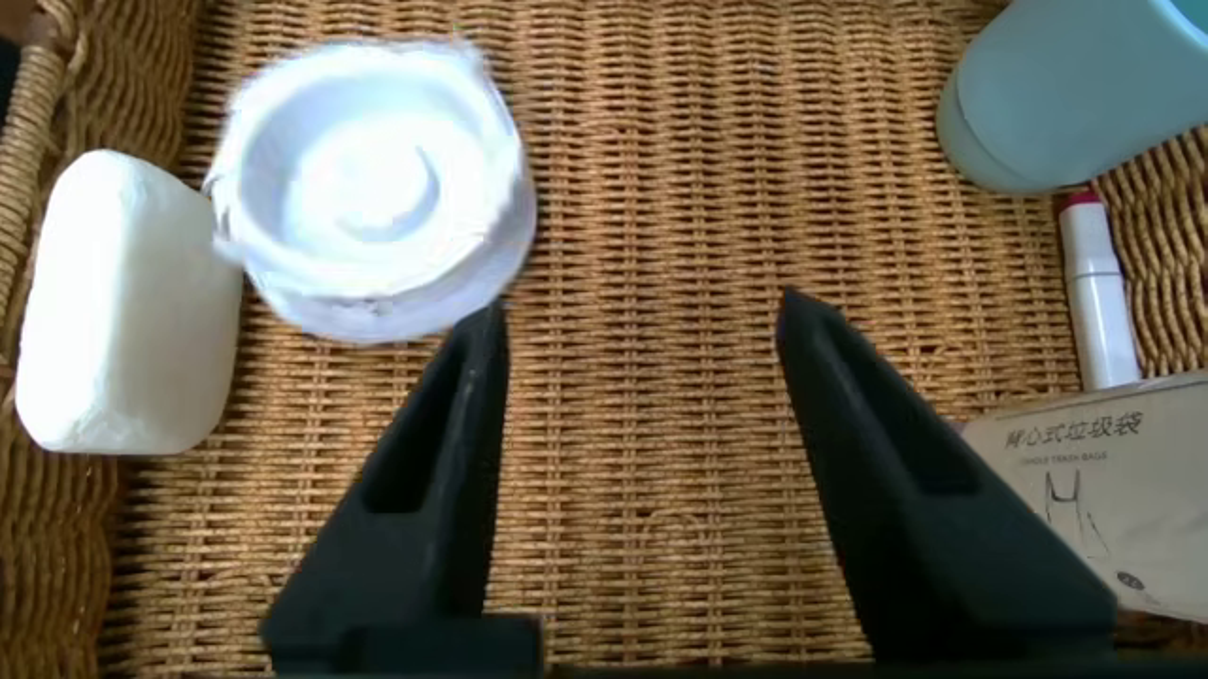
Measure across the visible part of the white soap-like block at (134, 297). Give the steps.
Real size ≈ 8.2 cm
Edge pixels: (111, 452), (154, 167)
Size in pixels = √((154 − 111)² + (452 − 167)²) = 288 px
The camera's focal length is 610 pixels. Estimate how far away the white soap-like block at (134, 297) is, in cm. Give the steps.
Distance from the camera = focal length × real size / size in pixels = 610 × 8.2 / 288 = 17.4 cm
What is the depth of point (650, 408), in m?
0.223
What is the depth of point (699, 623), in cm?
20.6
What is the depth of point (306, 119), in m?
0.203
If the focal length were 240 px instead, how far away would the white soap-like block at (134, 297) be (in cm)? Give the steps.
Distance from the camera = focal length × real size / size in pixels = 240 × 8.2 / 288 = 6.8 cm
